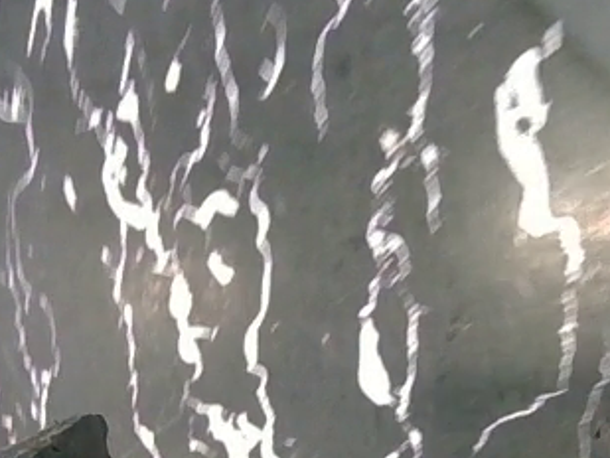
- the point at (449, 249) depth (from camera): 261 millimeters
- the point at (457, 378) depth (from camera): 258 millimeters
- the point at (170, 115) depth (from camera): 308 millimeters
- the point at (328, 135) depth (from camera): 281 millimeters
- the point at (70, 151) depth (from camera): 327 millimeters
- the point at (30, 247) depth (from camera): 335 millimeters
